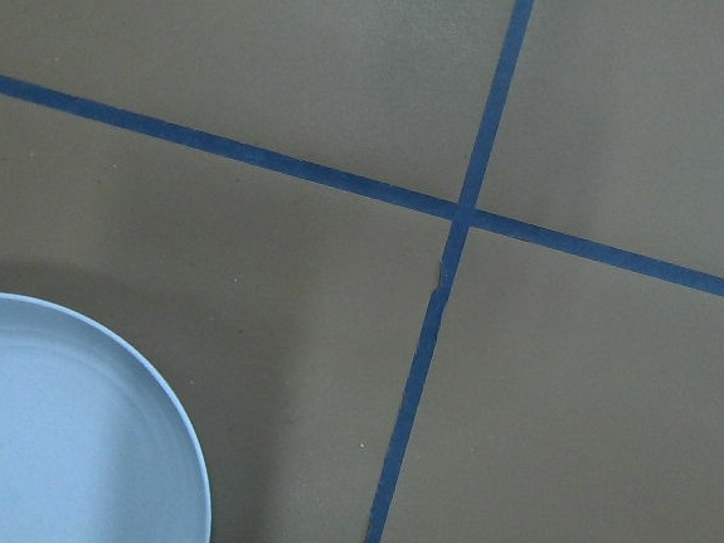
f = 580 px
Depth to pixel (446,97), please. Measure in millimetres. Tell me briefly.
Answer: 322 mm.
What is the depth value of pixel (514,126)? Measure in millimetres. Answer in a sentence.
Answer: Pixel (514,126) sits about 323 mm away.
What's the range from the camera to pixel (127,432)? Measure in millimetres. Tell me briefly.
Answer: Estimated at 322 mm.
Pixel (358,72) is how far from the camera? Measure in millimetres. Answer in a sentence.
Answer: Its depth is about 322 mm.
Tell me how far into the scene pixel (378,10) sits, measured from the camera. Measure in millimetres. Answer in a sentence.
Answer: It's about 320 mm away.
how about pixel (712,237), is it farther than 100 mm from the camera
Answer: yes
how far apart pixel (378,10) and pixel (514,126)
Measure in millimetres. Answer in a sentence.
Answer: I'd say 98 mm.
